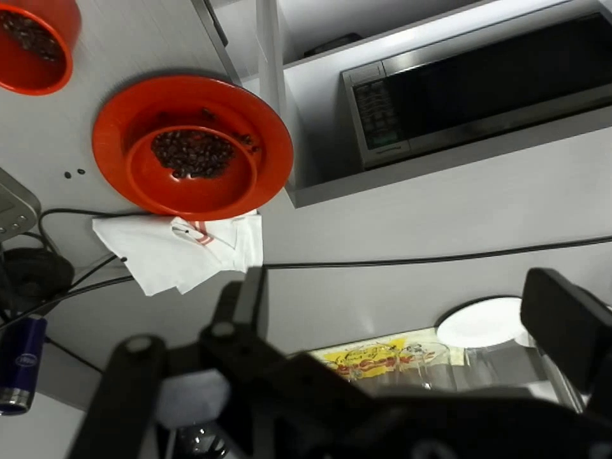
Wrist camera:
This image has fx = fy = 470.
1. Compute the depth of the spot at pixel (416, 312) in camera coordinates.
I'd estimate 973 millimetres.
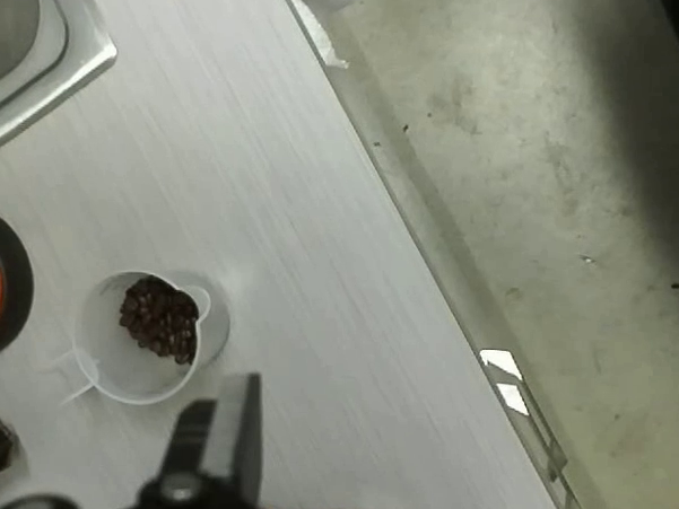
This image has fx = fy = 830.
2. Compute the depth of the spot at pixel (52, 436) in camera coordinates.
I'd estimate 624 millimetres.
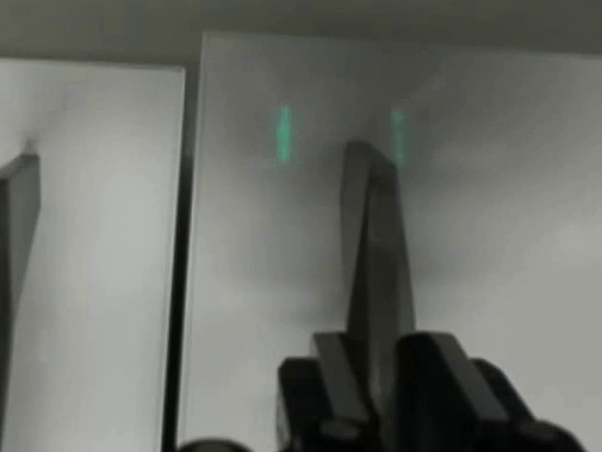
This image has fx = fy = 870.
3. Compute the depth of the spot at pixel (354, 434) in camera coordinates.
I'd estimate 126 millimetres.
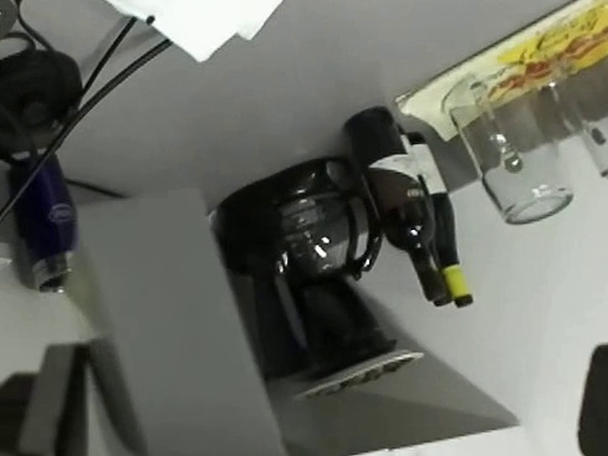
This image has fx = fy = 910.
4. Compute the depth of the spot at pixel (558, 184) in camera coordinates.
I'd estimate 1238 millimetres.
